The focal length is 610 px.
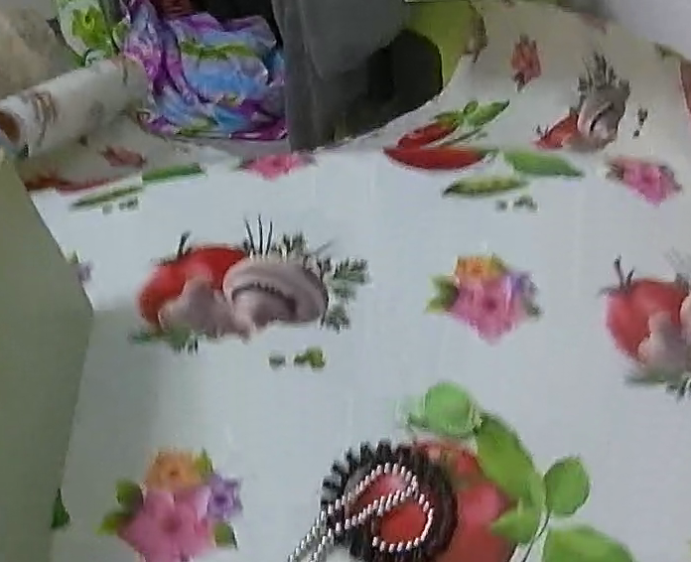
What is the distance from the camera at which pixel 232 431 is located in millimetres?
249

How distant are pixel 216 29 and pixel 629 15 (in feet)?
3.177

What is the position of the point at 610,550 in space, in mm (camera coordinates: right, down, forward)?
(110, 97, 210)

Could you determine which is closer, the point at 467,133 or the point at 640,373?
the point at 640,373

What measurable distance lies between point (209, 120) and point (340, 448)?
1.119 metres

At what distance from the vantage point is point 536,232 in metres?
0.333

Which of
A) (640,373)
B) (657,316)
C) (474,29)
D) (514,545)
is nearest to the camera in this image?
(514,545)

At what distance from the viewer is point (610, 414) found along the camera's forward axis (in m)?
0.254

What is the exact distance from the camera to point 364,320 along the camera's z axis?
29.4cm

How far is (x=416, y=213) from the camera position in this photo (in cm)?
34.7

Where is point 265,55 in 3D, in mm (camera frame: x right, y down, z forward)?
(-158, -532, 1350)

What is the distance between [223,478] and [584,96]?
43.8 centimetres

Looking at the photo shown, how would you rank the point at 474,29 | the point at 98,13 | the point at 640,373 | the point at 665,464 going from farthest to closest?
1. the point at 98,13
2. the point at 474,29
3. the point at 640,373
4. the point at 665,464

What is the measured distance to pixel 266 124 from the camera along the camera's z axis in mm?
1240

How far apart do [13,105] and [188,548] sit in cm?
44.7

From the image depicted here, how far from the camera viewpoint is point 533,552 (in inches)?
8.29

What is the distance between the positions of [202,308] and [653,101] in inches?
14.11

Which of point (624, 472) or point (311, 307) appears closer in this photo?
point (624, 472)

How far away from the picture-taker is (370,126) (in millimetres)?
871

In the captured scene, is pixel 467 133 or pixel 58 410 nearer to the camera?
pixel 58 410

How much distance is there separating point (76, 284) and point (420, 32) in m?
0.534

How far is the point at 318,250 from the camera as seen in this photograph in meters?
0.330

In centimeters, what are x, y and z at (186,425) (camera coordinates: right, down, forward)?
(-6.9, 6.2, 25.1)
